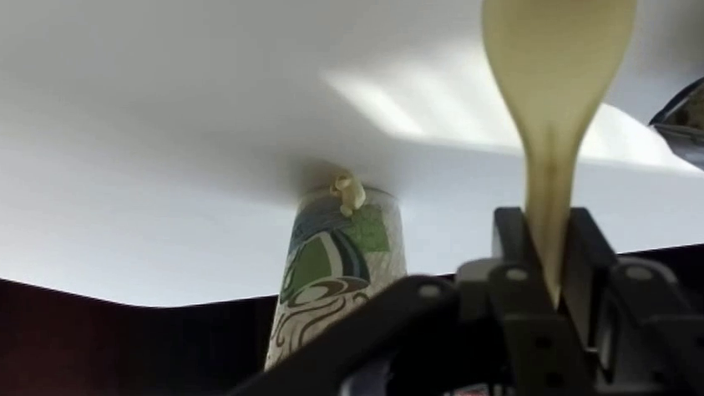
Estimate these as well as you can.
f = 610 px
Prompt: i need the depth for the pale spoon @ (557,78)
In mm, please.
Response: 138mm.

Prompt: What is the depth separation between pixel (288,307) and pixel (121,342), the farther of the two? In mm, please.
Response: 963mm.

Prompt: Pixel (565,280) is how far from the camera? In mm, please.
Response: 152mm.

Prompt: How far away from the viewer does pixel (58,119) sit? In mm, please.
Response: 273mm.

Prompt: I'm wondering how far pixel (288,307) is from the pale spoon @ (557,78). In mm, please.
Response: 207mm.

